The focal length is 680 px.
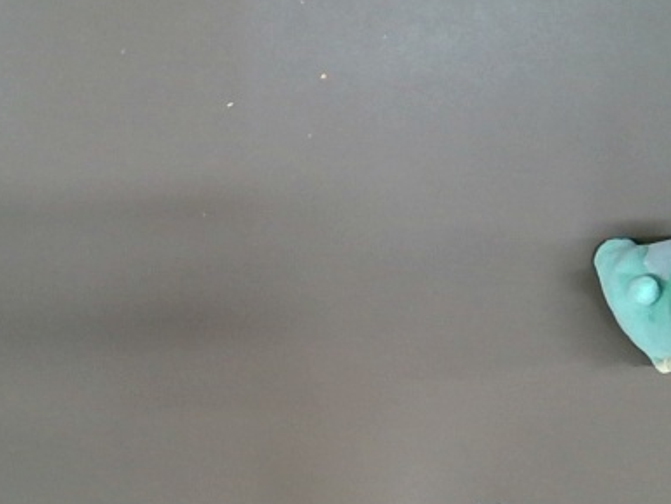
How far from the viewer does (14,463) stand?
642mm

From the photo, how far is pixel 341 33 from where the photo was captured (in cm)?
56.3

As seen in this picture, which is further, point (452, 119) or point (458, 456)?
point (458, 456)

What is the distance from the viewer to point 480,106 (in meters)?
0.580

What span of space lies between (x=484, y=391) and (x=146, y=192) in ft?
1.187

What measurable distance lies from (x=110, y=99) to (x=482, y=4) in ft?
1.051

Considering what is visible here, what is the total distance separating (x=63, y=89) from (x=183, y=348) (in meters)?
0.250

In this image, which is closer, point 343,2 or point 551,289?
point 343,2

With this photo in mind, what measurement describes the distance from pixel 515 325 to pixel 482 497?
0.182m

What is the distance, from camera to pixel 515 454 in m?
0.654

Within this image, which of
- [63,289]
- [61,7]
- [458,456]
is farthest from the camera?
[458,456]

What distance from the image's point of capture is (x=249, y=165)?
0.585 m

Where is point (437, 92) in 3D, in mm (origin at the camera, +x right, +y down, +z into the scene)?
(86, -134, 577)

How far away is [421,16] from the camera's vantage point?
0.563 meters

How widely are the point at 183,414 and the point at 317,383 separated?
13.2 centimetres

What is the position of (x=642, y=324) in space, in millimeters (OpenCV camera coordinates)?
(251, 60, 553)

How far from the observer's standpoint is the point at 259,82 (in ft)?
1.871

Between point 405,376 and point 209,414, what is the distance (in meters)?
0.191

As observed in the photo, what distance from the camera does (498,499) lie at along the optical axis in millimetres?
665

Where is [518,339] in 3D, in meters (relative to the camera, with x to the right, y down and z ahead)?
(0.170, 0.082, 0.628)

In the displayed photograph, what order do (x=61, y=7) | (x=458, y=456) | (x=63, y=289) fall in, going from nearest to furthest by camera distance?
(x=61, y=7), (x=63, y=289), (x=458, y=456)

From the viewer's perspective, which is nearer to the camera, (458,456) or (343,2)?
(343,2)

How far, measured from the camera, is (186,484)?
2.138ft
